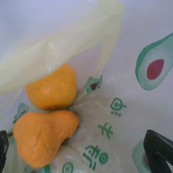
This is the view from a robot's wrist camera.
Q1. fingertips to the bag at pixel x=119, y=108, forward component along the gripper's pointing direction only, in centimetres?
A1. Counting only the direction the gripper points, the bag at pixel x=119, y=108 is ahead of the jaw tips by 8.5 centimetres.

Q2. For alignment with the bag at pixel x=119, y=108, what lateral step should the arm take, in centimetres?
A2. The TCP must translate sideways to align with the bag at pixel x=119, y=108, by 5.7 centimetres to the right.

